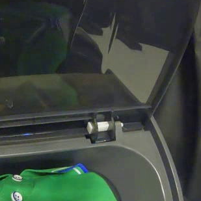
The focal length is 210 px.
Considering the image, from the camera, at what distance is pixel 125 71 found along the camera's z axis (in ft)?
0.666

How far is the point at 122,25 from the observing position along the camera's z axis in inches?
6.44

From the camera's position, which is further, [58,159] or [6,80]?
[58,159]

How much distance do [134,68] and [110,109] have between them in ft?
0.199

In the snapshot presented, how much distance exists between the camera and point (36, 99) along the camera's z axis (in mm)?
189

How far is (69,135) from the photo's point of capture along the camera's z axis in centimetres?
21.8

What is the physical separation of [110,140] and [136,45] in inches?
4.61

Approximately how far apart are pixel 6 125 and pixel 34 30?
0.369 feet

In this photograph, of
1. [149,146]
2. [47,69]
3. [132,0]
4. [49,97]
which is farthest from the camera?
[149,146]

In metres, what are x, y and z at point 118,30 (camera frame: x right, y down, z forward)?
(0.020, -0.066, 0.166)

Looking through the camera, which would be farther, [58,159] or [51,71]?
[58,159]

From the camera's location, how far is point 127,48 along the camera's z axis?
0.602 ft

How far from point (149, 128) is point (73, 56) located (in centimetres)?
14.5

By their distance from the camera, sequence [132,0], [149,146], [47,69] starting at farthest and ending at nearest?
1. [149,146]
2. [47,69]
3. [132,0]

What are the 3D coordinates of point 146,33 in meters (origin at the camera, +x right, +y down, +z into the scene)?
(0.046, -0.068, 0.178)

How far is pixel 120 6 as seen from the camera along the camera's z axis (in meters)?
0.149

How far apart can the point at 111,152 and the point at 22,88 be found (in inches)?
5.01

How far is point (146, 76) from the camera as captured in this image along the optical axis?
21.8 centimetres

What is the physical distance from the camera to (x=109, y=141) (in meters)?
0.229

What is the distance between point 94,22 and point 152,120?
0.510 ft

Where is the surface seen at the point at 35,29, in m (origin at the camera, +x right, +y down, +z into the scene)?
(-0.042, -0.060, 0.139)

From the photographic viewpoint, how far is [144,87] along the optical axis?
9.03 inches

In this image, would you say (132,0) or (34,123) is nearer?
(132,0)
